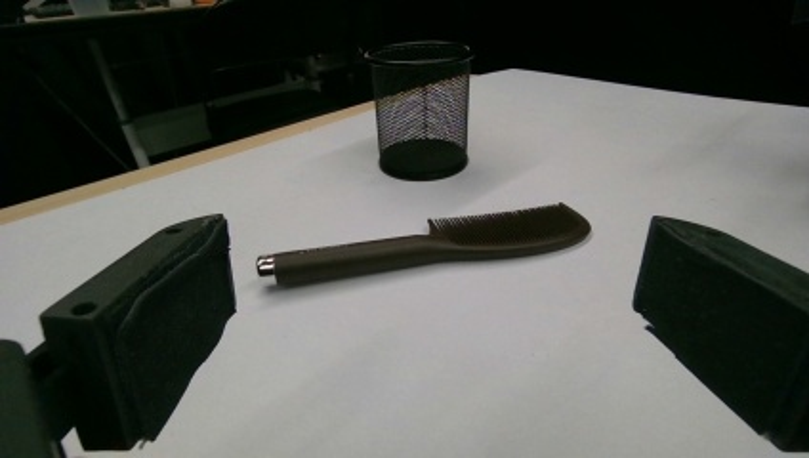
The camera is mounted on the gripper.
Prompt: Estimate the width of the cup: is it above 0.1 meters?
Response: No

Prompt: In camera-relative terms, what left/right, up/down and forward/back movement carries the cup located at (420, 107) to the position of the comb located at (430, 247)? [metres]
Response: right by 0.003 / down by 0.105 / back by 0.070

